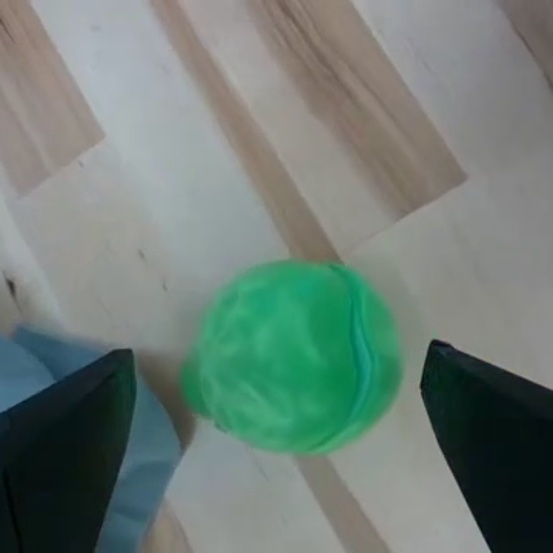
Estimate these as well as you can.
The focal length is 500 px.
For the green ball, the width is 47 millimetres.
